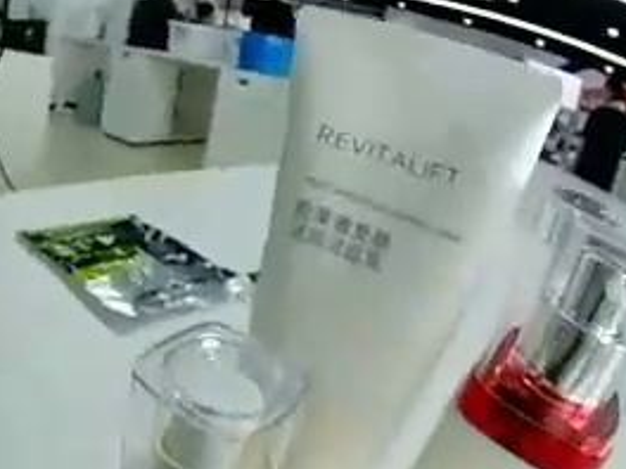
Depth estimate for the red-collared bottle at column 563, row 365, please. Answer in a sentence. From the viewpoint of this photo, the red-collared bottle at column 563, row 365 is 4 inches away.
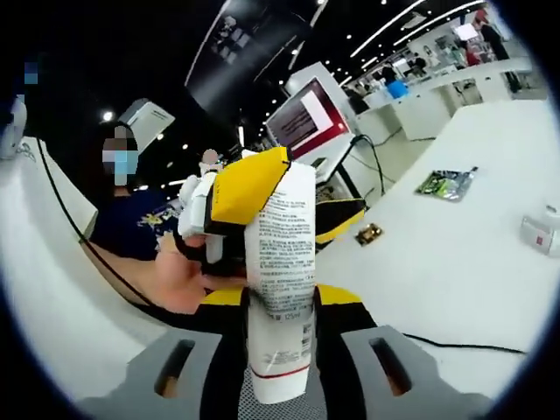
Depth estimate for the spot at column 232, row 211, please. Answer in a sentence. From the viewpoint of this photo, the spot at column 232, row 211 is 3 inches away.
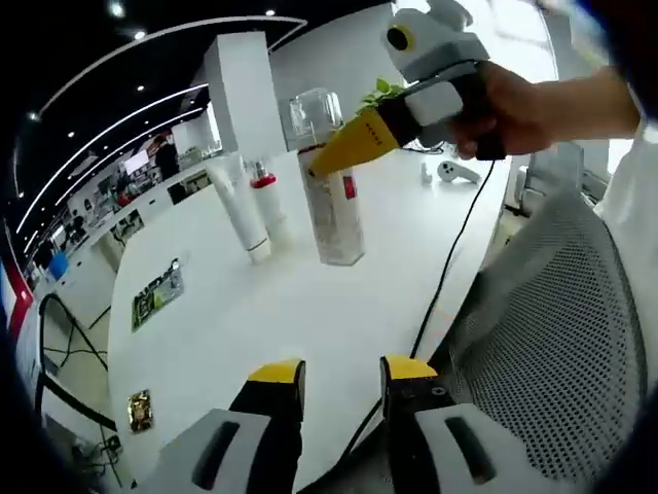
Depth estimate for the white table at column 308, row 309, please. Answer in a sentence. From the viewpoint of this photo, the white table at column 308, row 309 is 10 inches away.
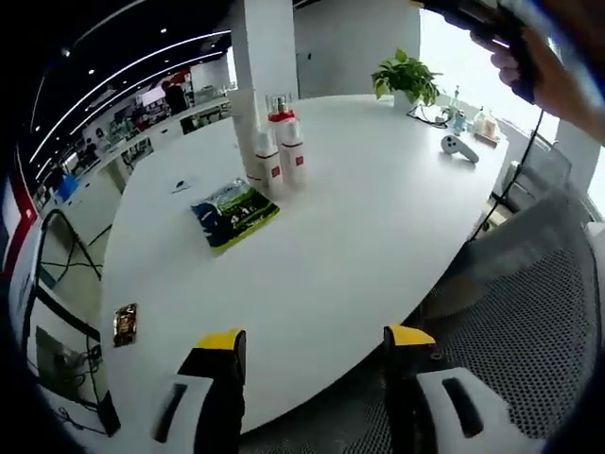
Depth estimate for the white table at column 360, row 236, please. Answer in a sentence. From the viewpoint of this photo, the white table at column 360, row 236 is 10 inches away.
